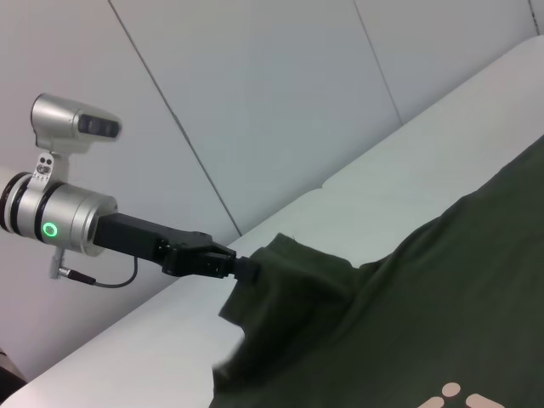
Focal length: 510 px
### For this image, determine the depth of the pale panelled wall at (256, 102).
Roughly 84.0 centimeters

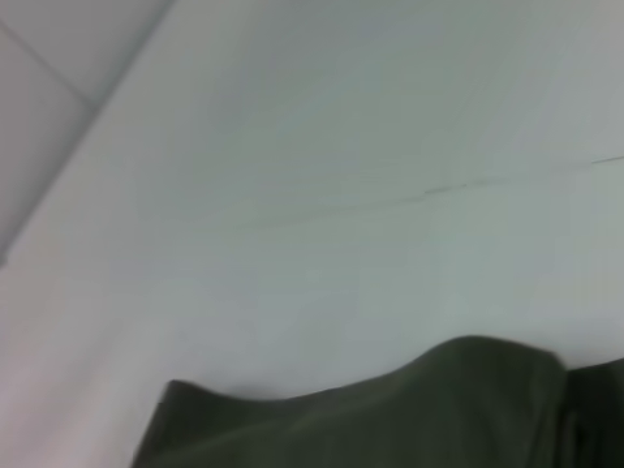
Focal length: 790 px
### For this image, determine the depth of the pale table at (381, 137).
Roughly 51.2 centimeters

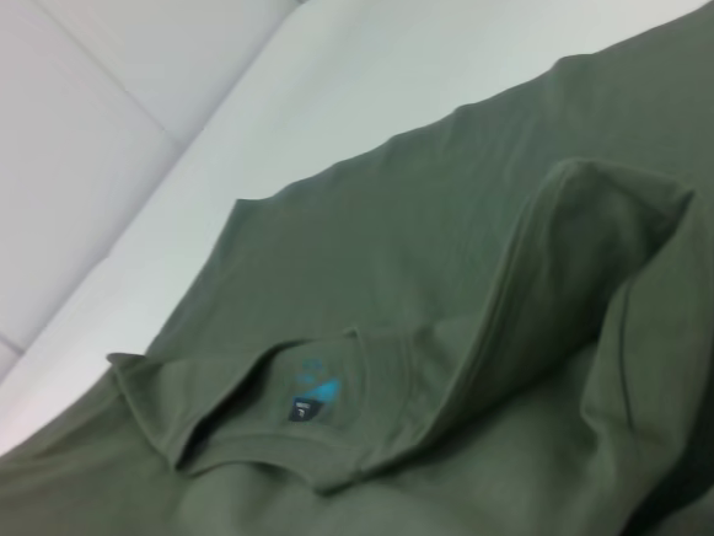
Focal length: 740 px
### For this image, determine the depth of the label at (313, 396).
Roughly 42.2 centimeters

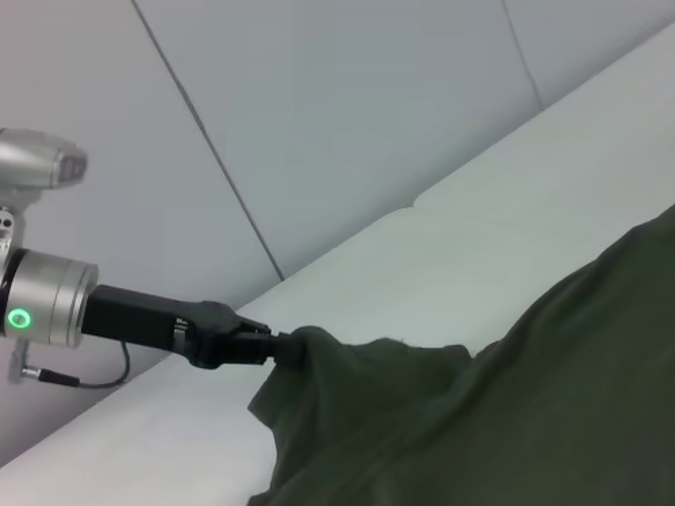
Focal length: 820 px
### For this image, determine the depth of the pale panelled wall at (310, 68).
Roughly 83.7 centimeters

